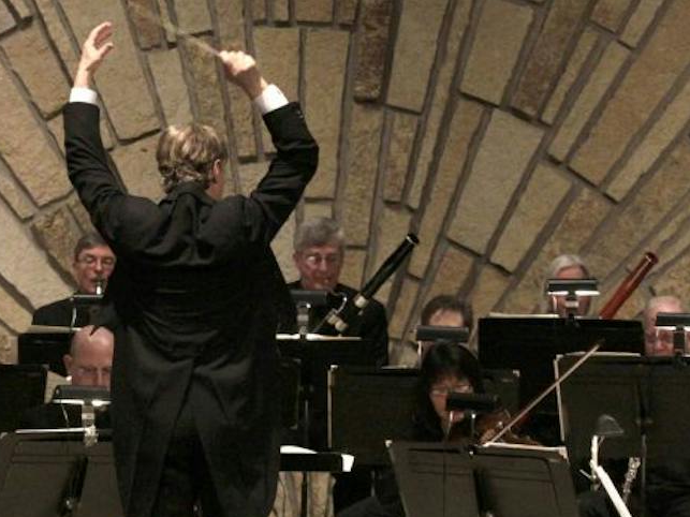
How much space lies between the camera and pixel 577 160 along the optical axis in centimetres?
1735

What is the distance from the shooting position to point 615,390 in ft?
41.6

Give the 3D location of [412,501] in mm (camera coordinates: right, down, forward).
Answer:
(159, 571, 11925)

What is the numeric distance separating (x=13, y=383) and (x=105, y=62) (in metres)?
4.77

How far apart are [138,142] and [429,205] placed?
1.03 metres

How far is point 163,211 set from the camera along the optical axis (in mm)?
10816

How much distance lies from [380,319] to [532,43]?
1966 millimetres

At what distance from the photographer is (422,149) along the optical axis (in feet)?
57.6

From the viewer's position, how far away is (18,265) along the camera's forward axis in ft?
56.7

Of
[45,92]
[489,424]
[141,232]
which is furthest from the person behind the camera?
[45,92]

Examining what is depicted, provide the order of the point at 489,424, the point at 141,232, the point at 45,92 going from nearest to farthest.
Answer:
the point at 141,232 < the point at 489,424 < the point at 45,92

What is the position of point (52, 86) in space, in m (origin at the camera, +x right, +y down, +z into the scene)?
(-1.00, -0.59, 17.28)

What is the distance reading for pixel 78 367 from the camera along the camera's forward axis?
43.9 ft

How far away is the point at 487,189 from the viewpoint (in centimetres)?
1751

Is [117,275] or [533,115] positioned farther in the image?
[533,115]

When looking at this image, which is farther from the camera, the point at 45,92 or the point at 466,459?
the point at 45,92

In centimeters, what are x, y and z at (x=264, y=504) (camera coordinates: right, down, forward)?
(-17, 53, 1086)

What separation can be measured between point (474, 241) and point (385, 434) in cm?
439

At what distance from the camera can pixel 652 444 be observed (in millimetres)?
12709

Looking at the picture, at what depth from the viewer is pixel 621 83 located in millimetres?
17292

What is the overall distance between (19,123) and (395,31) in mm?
1348

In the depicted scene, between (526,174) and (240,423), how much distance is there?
6.74 metres

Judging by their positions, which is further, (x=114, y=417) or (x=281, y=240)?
(x=281, y=240)
